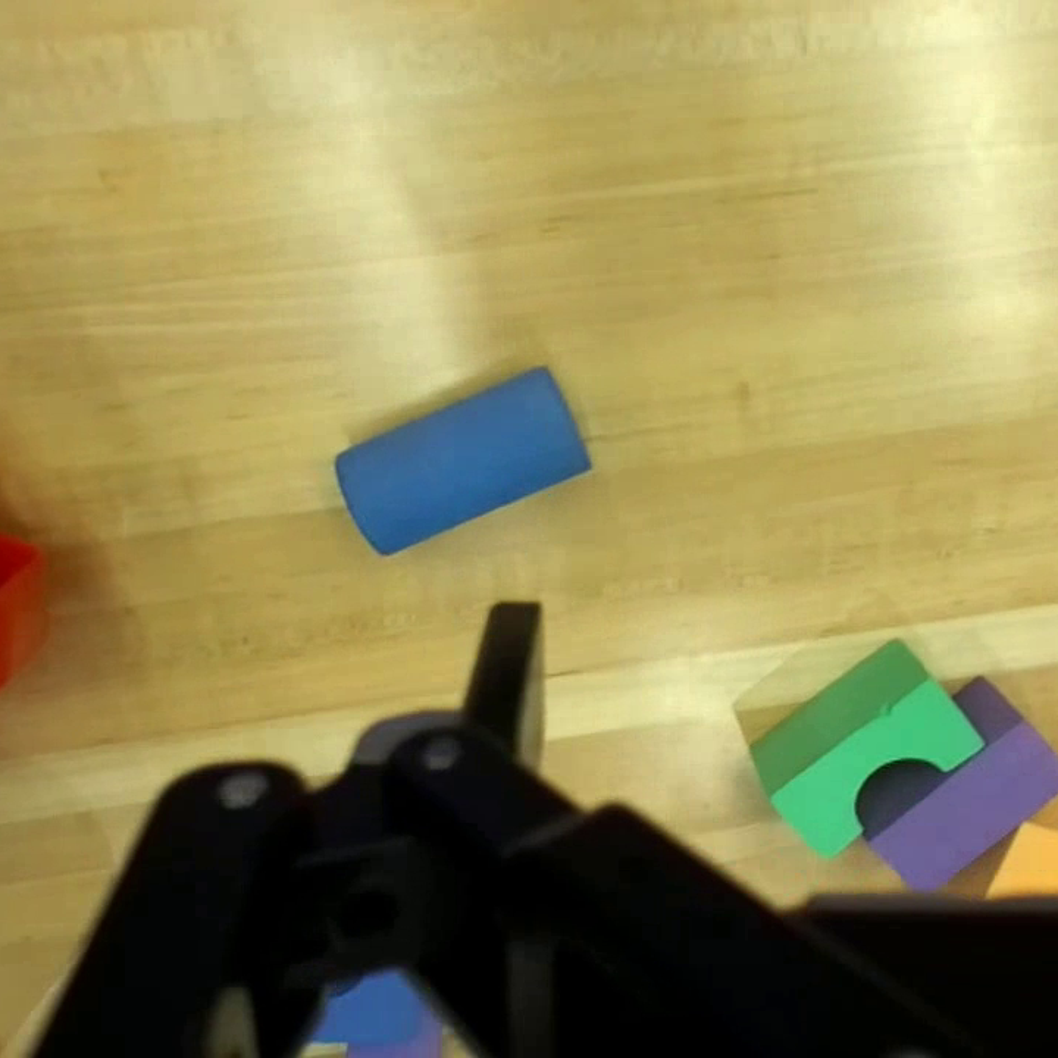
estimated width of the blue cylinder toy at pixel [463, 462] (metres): 0.037
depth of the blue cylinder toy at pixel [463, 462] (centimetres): 33.9
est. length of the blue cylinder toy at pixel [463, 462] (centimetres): 7.8
